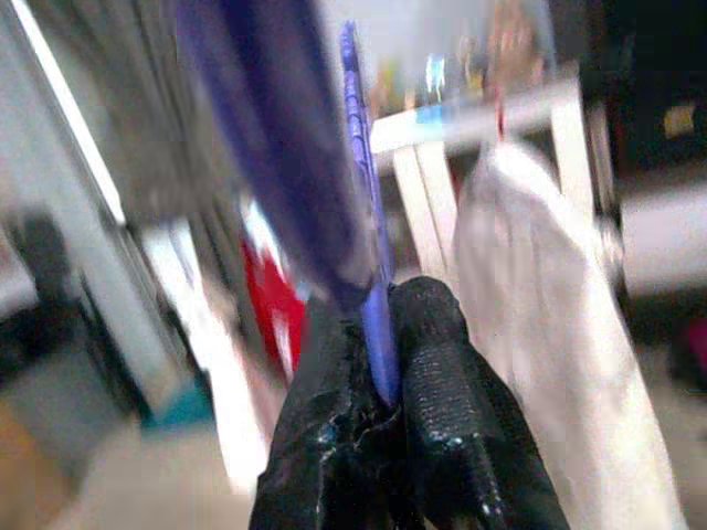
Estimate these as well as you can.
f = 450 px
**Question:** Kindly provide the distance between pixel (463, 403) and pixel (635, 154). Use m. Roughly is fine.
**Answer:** 0.98 m

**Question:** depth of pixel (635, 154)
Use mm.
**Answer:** 862 mm

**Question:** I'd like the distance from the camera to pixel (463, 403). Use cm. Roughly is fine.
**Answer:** 6 cm

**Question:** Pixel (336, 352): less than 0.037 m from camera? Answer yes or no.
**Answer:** no

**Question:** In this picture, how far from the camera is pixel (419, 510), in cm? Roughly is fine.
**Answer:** 6 cm

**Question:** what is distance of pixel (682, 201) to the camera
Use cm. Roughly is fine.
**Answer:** 83 cm

